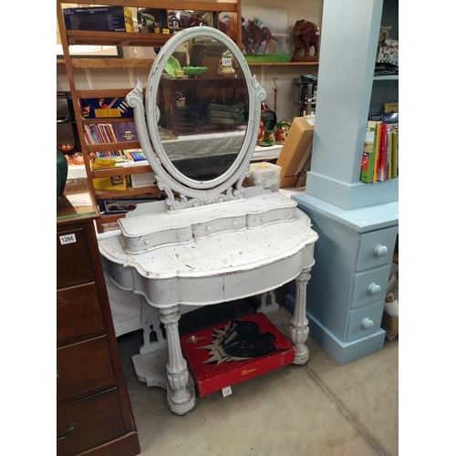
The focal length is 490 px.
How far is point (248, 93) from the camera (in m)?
2.114
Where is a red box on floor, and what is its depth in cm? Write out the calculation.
Pixel: (234, 352)
Edge pixels: (188, 364), (287, 340)
Span in pixels = sqrt((287 - 188)^2 + (364 - 340)^2) = 102 px
True span: about 47.6 cm
Distance = focal length * true span / span in pixels = 490 * 47.6 / 102 = 228.7 cm
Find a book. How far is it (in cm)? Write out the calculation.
Pixel: (368, 153)
Edge pixels: (366, 182), (371, 120)
Span in pixels = sqrt((371 - 366)^2 + (182 - 120)^2) = 62 px
True span: about 28.4 cm
Distance = focal length * true span / span in pixels = 490 * 28.4 / 62 = 224.5 cm
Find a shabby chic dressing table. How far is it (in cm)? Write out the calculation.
Pixel: (208, 218)
Edge pixels: (191, 407), (202, 26)
Span in pixels = sqrt((202 - 191)^2 + (407 - 26)^2) = 381 px
True span: about 157.8 cm
Distance = focal length * true span / span in pixels = 490 * 157.8 / 381 = 202.9 cm
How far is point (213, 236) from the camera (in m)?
2.064
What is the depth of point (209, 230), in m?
2.052
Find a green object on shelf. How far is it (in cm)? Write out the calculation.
Pixel: (61, 173)
Edge pixels: (59, 197), (62, 153)
Span in pixels = sqrt((62 - 59)^2 + (197 - 153)^2) = 44 px
True span: about 15.5 cm
Distance = focal length * true span / span in pixels = 490 * 15.5 / 44 = 172.6 cm
